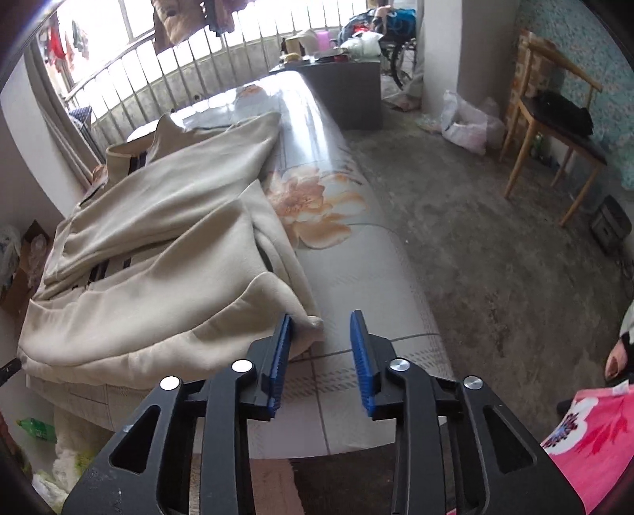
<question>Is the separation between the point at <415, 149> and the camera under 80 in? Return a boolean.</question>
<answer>true</answer>
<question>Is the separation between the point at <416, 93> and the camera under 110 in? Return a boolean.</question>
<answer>true</answer>
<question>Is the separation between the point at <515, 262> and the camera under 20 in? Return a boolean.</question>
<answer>false</answer>
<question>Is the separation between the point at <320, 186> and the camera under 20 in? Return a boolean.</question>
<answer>true</answer>
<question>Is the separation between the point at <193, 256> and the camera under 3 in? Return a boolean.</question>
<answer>false</answer>
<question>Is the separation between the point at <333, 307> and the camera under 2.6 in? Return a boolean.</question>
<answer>false</answer>
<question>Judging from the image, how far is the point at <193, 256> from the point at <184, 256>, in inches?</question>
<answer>0.4</answer>
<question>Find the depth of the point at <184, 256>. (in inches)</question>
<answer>6.6</answer>
